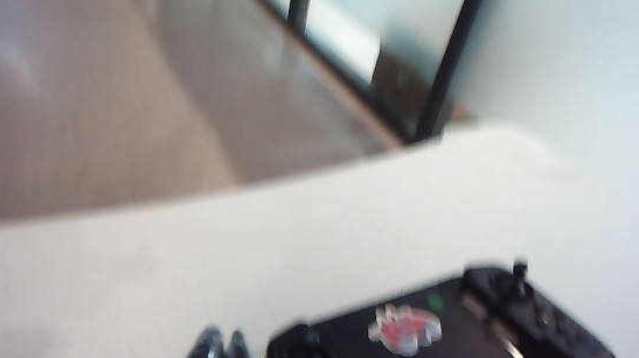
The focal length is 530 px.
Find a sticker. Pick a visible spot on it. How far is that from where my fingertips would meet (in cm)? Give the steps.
Where the fingertips would meet: at (223, 352), depth ≈ 9.5 cm
Sticker: at (403, 328), depth ≈ 34.7 cm
Ahead = object depth - fingertip depth = 34.7 - 9.5 = 25.2 cm
Right of the fingertips ≈ 9.3 cm
Down from the fingertips ≈ 8.5 cm
Distance = sqrt(ahead^2 + right^2 + down^2) = sqrt(25.2^2 + 9.3^2 + 8.5^2) = 28.2 cm
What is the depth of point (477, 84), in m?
1.746
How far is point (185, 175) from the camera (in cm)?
165.8
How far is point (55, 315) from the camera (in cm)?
35.0
